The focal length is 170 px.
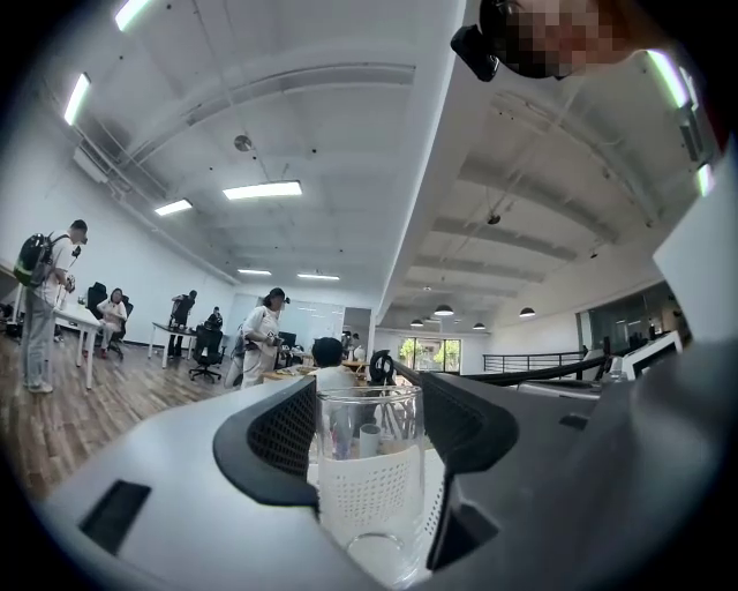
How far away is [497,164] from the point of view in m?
1.872

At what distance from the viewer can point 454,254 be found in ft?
14.831

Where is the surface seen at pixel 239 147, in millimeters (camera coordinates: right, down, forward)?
(-1313, -1465, 1234)

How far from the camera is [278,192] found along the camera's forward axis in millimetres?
1886

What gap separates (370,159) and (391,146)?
382 millimetres

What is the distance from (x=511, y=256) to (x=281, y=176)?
5.958m

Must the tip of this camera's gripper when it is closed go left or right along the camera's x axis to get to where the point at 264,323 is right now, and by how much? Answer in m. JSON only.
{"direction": "left", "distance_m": 1.087}

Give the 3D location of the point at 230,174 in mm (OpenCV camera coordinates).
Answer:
(-2513, -2106, 2343)

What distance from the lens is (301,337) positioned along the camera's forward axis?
17.242 ft

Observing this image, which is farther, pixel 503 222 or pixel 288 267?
pixel 288 267

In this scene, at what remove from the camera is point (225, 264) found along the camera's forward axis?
15.802 ft

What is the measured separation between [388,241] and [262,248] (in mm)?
3930

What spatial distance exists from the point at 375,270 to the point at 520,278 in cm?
505.9

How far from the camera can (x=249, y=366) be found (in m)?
1.484

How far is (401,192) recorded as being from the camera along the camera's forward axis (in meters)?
2.780

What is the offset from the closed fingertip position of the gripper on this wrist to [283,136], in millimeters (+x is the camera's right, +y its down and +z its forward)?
(-1189, -2208, 1722)

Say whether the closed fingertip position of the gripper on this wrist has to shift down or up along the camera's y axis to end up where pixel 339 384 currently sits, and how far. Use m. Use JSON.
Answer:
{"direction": "down", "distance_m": 0.447}

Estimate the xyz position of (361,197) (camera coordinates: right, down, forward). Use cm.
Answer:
(-10.0, -169.9, 300.5)

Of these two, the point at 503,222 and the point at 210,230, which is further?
the point at 210,230

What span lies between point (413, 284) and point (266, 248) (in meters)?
5.182

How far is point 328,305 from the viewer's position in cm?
561.8

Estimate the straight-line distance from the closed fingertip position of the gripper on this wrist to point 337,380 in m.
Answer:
0.866

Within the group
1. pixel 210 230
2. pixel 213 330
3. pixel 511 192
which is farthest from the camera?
pixel 210 230

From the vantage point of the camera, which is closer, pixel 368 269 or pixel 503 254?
pixel 503 254

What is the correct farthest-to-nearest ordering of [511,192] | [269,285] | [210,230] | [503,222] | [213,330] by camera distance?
[269,285] → [210,230] → [503,222] → [213,330] → [511,192]

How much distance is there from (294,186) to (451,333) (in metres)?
7.035

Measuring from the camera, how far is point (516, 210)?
265.2cm
